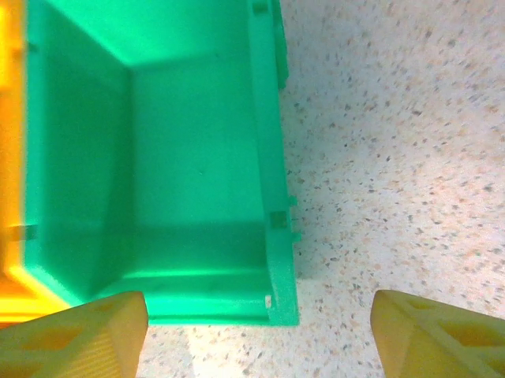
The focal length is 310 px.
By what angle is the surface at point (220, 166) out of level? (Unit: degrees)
1
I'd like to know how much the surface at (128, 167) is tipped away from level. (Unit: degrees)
87
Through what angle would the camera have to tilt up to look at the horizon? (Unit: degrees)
78
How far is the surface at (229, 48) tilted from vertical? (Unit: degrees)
5
